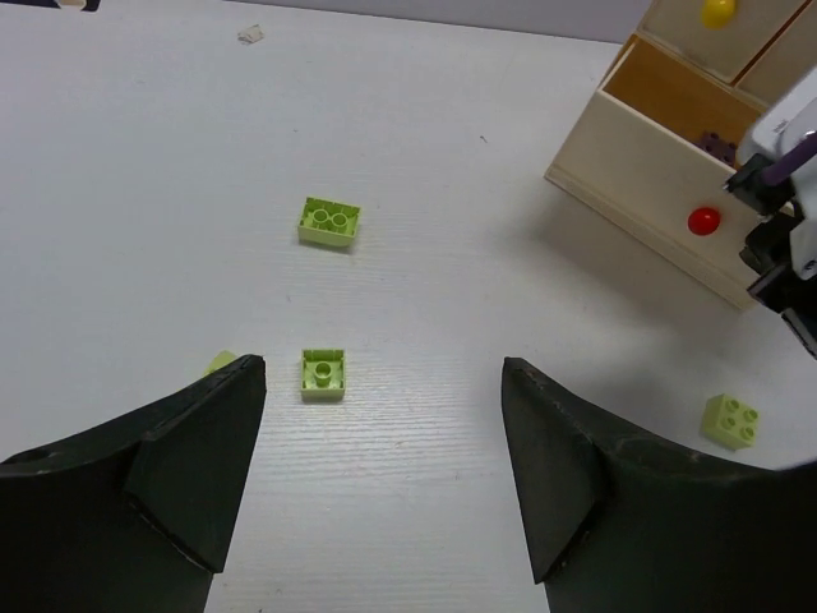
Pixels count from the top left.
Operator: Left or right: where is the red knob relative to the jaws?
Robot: Right
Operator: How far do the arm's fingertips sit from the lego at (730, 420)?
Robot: 0.373m
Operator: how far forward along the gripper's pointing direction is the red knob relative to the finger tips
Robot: 0.175m
